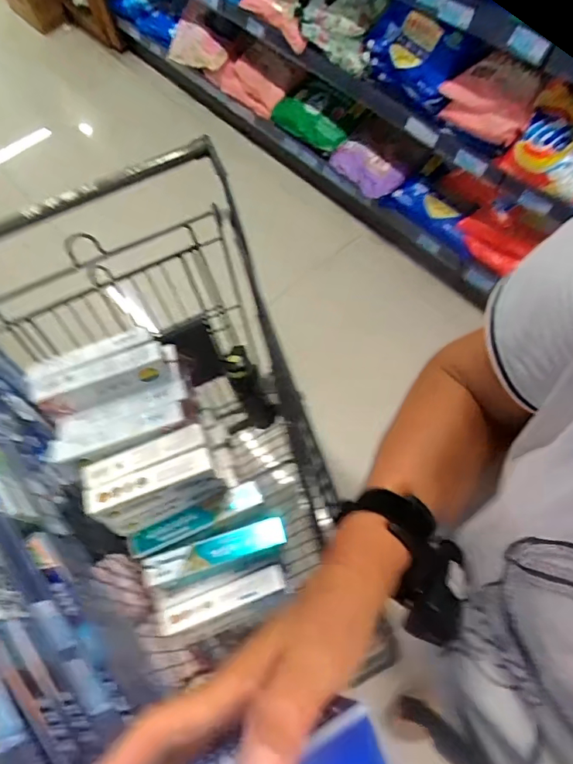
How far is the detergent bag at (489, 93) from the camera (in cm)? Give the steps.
Edges: (441, 84), (527, 125)
True span ≈ 26.5 cm
Apparent span = √((527 − 441)² + (125 − 84)²) = 95 px
Focal length ≈ 500 px
Depth = focal length × true span ÷ apparent span = 500 × 26.5 ÷ 95 = 139.5 cm
